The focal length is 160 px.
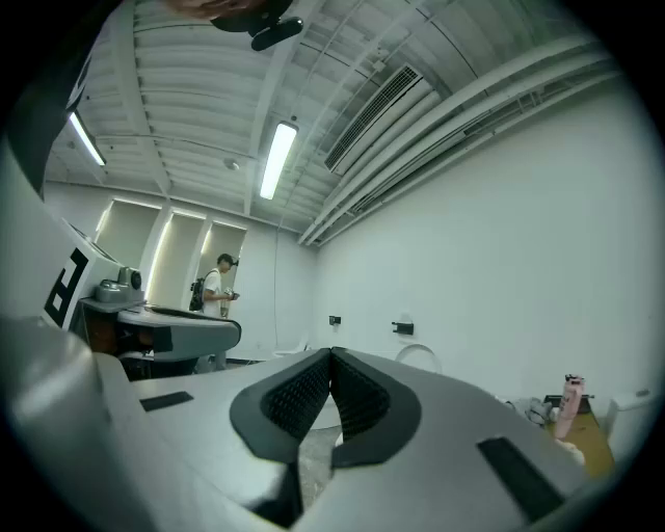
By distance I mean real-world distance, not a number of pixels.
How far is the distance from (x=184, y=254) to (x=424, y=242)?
12.250 feet

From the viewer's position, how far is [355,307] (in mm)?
2000

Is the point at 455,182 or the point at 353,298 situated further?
the point at 353,298

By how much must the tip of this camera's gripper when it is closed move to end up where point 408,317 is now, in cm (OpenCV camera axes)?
(68.4, 39.4, 115.0)

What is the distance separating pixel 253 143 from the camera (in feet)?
4.790

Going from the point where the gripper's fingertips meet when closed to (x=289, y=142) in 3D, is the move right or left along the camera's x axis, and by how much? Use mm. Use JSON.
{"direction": "left", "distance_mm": 410}

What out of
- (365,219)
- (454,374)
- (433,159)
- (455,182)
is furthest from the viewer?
(365,219)

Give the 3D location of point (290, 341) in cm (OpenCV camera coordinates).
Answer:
(-79.4, 146.1, 283.5)

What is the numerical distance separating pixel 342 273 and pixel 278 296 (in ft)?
4.583

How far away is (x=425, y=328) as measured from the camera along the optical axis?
1.112 metres

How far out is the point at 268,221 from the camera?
123.31 inches

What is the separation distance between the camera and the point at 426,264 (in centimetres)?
126.9

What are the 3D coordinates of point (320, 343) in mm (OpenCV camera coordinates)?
(-185, 1331, 2546)

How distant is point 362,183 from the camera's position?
6.017ft

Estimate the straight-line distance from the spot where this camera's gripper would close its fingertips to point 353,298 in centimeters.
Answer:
203.8

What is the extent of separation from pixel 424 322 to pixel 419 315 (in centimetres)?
8.0

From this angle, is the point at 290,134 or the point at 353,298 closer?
the point at 290,134

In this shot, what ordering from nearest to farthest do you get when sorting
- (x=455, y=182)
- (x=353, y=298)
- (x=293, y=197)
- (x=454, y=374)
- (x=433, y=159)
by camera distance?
(x=454, y=374) → (x=455, y=182) → (x=433, y=159) → (x=353, y=298) → (x=293, y=197)

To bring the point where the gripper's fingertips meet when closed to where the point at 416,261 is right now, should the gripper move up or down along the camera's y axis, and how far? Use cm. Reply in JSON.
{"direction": "up", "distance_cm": 9.9}

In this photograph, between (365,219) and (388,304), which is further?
(365,219)

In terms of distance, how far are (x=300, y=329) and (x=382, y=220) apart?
2505mm

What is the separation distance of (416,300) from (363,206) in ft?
5.232

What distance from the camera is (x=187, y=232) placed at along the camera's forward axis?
240.5cm

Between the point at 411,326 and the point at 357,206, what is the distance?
1.823m

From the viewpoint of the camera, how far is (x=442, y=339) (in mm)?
966

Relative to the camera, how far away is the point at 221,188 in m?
2.324

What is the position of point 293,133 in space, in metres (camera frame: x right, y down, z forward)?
(-0.354, -1.247, 1.198)
